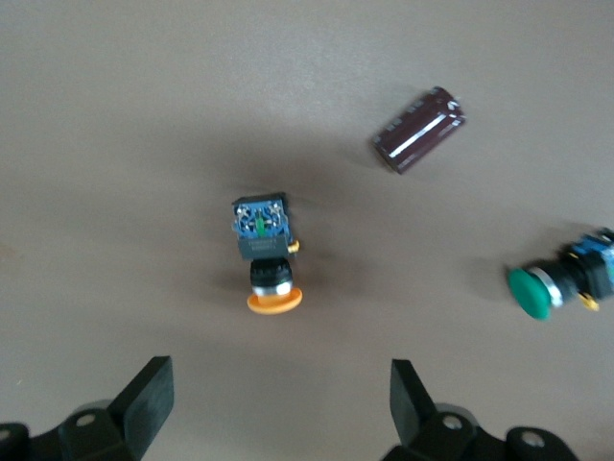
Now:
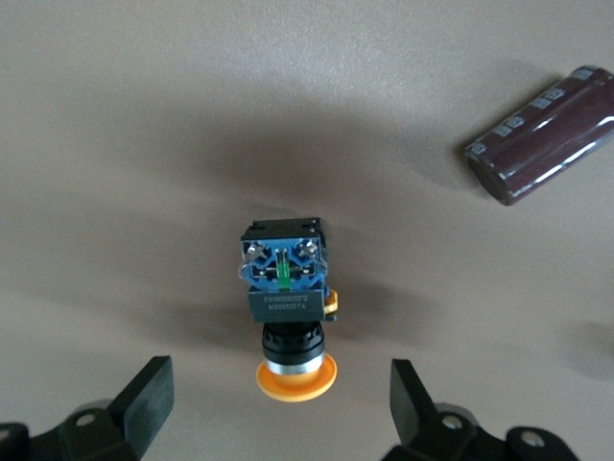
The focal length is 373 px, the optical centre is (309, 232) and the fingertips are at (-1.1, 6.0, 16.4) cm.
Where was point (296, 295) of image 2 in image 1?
[269, 239]
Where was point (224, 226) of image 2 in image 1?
[222, 203]
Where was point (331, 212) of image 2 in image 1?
[292, 188]
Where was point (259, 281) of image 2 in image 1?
[245, 232]
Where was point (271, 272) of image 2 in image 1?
[252, 225]
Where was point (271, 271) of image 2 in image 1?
[252, 224]
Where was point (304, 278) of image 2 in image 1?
[273, 228]
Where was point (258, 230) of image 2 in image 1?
[243, 199]
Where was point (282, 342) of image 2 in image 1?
[262, 272]
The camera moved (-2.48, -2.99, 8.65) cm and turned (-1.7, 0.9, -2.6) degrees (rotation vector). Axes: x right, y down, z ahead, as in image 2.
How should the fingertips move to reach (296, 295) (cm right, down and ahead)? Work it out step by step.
Match in image 1: (269, 239)
Lens distortion: small
Corrected for the turn = (269, 239) rotated by (1.7, -0.9, 2.6) degrees = (263, 226)
Disparity in y = 226 − 295 = -69 px
Pixels from centre = 226 − 232 = -6 px
Depth = (focal length × move down − pixels from centre × move ahead) / disparity = (373 × (-2.99) − (-6) × 8.65) / (-69) = (-1115.27 − (-51.9)) / (-69) = -1063.37 / (-69) = 15.4 cm
Right of the camera = (x − centre x) × depth / focal length = (296 − 309) × 15.4 / 373 = -0.5 cm
Down from the camera = (y − centre y) × depth / focal length = (295 − 232) × 15.4 / 373 = 2.6 cm
Offset = (right, down, depth) − fingertips = (-0.5, 2.6, 15.4) − (-1.1, 6.0, 16.4) = (0.6, -3.4, -1.0) cm
Would closing now pinch that exact spot? no
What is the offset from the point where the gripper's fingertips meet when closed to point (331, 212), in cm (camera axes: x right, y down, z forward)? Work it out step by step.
Match in image 1: (292, 188)
Lens distortion: small
Corrected for the turn = (292, 188) rotated by (1.7, -0.9, 2.6) degrees = (288, 176)
Disparity in x = 288 − 331 = -43 px
Pixels from centre = 288 − 309 = -21 px
Depth = (focal length × move right − pixels from centre × move ahead) / disparity = (373 × (-2.48) − (-21) × 8.65) / (-43) = (-925.04 − (-181.65)) / (-43) = -743.39 / (-43) = 17.3 cm
Right of the camera = (x − centre x) × depth / focal length = (331 − 309) × 17.3 / 373 = 1.0 cm
Down from the camera = (y − centre y) × depth / focal length = (212 − 232) × 17.3 / 373 = -0.9 cm
Offset = (right, down, depth) − fingertips = (1.0, -0.9, 17.3) − (-1.1, 6.0, 16.4) = (2.1, -6.9, 0.9) cm
Would closing now pinch that exact spot? no
